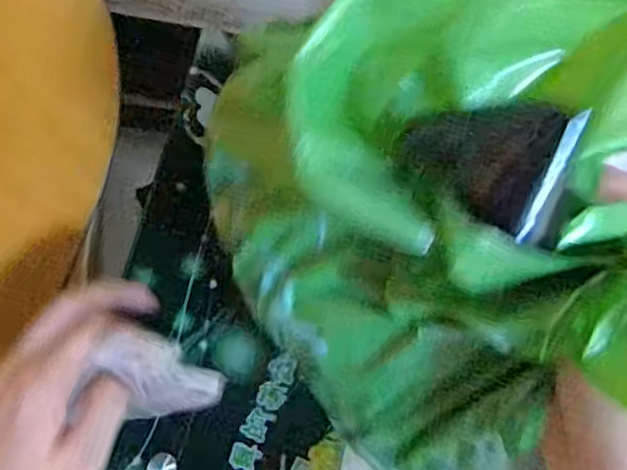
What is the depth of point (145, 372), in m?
0.326
